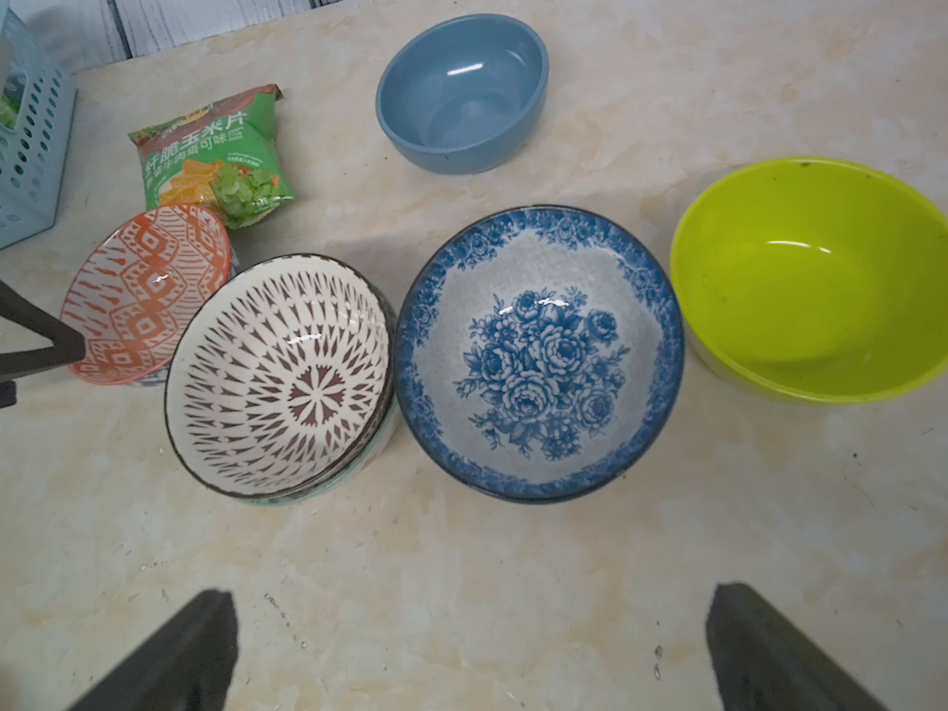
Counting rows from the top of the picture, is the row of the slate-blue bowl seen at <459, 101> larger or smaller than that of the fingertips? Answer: The row number is smaller for the slate-blue bowl seen at <459, 101>.
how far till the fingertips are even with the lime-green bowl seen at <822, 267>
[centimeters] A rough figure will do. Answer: Close to 17cm.
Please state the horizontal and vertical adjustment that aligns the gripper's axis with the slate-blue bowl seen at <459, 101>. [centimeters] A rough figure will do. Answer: It's 1cm to the left and 6cm up in the gripper's frame.
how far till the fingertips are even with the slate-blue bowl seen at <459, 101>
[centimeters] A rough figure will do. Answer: Close to 32cm.
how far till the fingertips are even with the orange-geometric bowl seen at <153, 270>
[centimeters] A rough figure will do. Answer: Close to 23cm.
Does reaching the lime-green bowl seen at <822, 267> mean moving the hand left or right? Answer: The answer is right.
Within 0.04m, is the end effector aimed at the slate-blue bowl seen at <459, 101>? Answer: No
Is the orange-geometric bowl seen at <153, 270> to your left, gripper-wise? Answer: Yes
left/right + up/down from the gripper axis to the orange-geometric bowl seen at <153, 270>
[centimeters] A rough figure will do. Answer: Go 21cm to the left and 3cm down.
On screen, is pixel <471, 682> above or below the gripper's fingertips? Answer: Pixel <471, 682> appears below the gripper's fingertips in the picture.
